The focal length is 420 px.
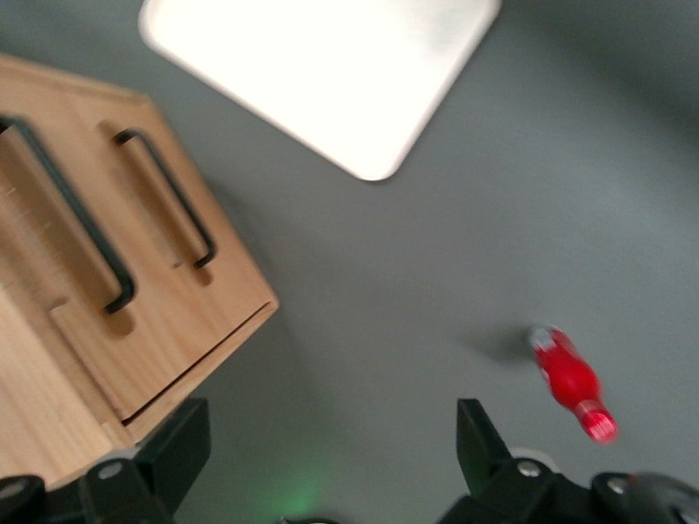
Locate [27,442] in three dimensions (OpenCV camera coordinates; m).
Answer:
(-0.229, 0.127, 0.292)

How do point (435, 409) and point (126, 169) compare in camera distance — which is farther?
point (435, 409)

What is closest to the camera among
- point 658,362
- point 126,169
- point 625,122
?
point 126,169

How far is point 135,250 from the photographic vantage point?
1.314 feet

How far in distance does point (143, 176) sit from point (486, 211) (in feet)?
1.352

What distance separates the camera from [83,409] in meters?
0.277

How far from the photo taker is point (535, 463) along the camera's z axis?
0.313ft

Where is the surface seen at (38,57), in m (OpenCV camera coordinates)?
(-0.444, -0.289, 0.587)

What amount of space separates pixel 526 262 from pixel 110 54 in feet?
2.053

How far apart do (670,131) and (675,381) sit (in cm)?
32.2

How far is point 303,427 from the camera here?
0.658 metres

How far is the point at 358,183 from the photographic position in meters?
0.555

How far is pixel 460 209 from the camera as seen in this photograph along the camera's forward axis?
54.3cm

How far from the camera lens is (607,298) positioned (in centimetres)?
53.9

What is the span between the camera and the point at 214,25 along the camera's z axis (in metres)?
0.536

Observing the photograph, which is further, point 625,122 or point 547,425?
point 547,425

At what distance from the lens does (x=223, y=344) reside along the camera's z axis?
45.1 centimetres

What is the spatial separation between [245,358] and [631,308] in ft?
1.783

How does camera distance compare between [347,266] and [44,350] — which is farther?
[347,266]

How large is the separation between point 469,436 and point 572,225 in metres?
0.480

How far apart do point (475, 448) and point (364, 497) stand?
2.124 ft

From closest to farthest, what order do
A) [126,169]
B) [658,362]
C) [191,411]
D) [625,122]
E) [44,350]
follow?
[191,411] < [44,350] < [126,169] < [625,122] < [658,362]

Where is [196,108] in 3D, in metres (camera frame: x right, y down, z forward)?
(-0.215, -0.209, 0.568)
